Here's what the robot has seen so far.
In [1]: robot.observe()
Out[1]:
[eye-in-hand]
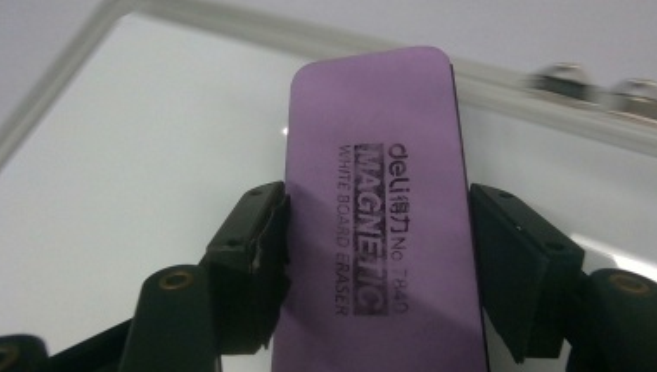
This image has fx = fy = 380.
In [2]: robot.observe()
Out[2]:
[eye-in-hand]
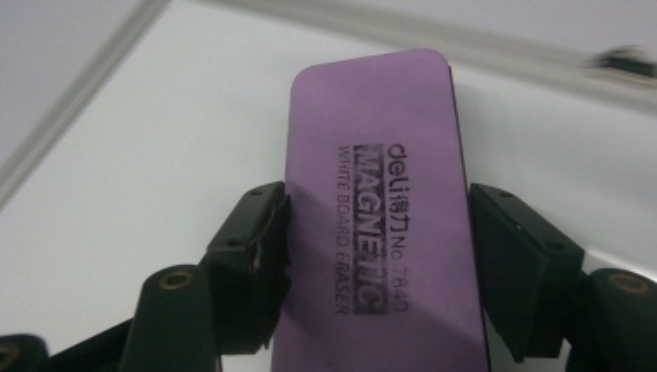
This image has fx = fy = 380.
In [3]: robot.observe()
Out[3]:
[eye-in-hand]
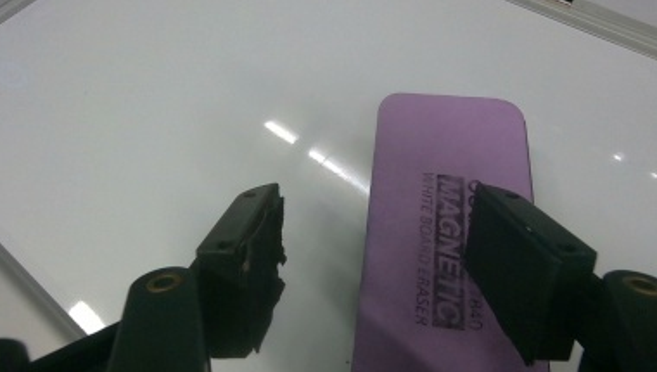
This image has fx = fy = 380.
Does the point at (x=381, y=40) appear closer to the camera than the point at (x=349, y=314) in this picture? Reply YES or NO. NO
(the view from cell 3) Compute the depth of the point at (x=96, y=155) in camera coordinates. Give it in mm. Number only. 168
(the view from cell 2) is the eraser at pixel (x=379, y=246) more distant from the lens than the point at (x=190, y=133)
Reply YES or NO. NO
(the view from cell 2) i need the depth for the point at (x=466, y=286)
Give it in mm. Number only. 76
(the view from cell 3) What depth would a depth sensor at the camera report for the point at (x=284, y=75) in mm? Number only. 180
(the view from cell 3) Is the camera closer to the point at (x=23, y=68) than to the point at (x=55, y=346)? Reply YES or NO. NO
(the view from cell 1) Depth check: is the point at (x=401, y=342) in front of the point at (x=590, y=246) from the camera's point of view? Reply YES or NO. YES
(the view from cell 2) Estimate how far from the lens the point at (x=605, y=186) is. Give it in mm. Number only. 113
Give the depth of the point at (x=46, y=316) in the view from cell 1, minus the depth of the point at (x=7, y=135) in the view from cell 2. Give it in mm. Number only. -67
